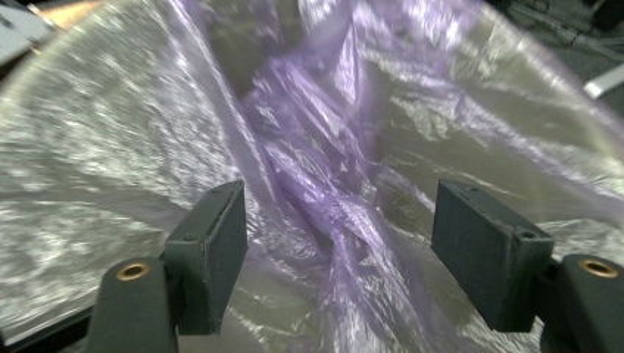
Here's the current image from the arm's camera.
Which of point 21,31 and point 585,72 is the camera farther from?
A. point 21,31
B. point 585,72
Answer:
B
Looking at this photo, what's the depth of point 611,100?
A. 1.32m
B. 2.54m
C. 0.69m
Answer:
A
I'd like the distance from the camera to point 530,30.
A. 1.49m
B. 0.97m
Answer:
A
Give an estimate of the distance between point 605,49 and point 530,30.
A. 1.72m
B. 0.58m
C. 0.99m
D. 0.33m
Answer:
D
